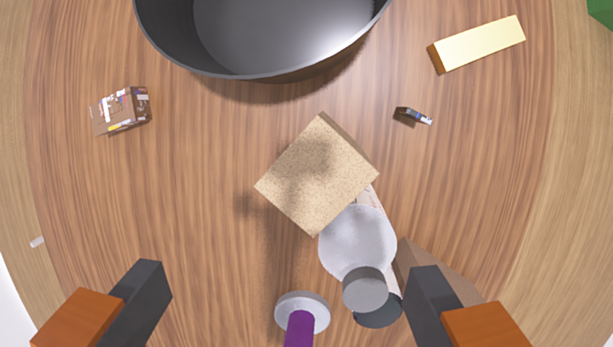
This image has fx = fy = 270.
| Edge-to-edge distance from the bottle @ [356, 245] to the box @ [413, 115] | 9 cm |
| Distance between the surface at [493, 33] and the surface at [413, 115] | 17 cm |
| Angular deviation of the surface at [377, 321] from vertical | 90 deg |
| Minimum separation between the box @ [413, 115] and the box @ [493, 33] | 6 cm |
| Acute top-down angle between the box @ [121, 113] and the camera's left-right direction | 11 deg |
